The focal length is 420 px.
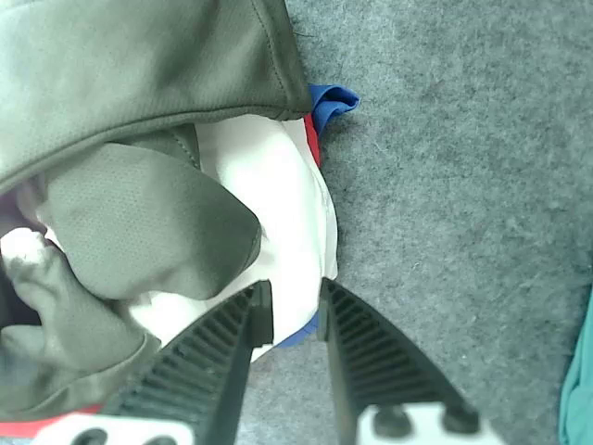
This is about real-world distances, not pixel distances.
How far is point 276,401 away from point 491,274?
15.2 cm

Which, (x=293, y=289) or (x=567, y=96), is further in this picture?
(x=567, y=96)

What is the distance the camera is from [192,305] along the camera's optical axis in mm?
155

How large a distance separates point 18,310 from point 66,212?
2.09 inches

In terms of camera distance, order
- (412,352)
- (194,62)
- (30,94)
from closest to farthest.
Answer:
(412,352) → (30,94) → (194,62)

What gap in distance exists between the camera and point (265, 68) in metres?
0.164

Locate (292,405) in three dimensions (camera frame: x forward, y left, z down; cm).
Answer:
(26.3, 0.2, 11.4)

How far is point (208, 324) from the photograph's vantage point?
106 mm

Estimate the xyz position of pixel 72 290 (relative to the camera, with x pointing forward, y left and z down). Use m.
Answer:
(0.141, 0.075, 0.023)

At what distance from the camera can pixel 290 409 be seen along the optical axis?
0.866ft

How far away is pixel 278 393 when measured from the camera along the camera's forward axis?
0.862 feet

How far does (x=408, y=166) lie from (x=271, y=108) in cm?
10.7

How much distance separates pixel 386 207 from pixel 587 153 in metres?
0.116

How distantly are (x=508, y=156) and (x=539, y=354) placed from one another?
0.121m

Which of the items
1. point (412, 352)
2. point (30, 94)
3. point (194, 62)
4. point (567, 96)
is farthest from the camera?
point (567, 96)

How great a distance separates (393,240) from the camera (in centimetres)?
24.6

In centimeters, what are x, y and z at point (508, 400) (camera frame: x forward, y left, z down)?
(25.8, -13.1, 10.9)

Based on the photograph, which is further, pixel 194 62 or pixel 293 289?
pixel 293 289

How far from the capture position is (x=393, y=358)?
3.55 inches

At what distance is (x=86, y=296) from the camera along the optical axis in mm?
143

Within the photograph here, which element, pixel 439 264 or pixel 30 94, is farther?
pixel 439 264

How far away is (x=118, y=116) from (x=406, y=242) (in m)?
0.173

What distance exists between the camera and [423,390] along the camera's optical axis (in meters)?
0.079
